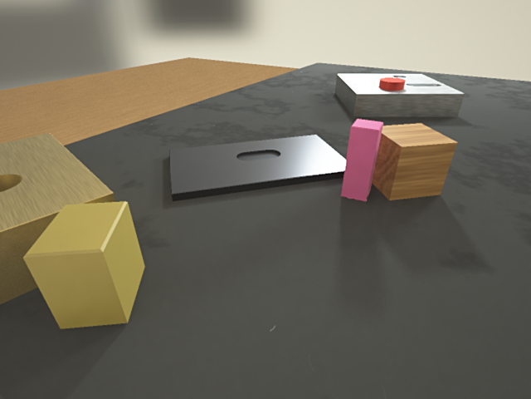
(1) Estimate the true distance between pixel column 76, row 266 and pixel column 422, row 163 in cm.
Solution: 27.2
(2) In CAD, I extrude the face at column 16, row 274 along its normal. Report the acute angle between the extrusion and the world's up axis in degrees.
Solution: 90
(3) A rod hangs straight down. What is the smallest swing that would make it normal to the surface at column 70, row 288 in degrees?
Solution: 90
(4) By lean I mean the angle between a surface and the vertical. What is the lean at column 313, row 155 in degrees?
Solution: 90
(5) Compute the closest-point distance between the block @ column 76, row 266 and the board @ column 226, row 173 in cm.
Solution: 8.7
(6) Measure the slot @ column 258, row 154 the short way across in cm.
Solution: 2.5
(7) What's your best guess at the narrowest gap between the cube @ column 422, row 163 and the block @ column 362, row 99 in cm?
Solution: 19.6
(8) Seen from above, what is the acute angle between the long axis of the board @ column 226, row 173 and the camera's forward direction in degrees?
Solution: 75
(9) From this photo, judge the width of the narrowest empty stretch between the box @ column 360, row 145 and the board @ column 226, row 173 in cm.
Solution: 1.7
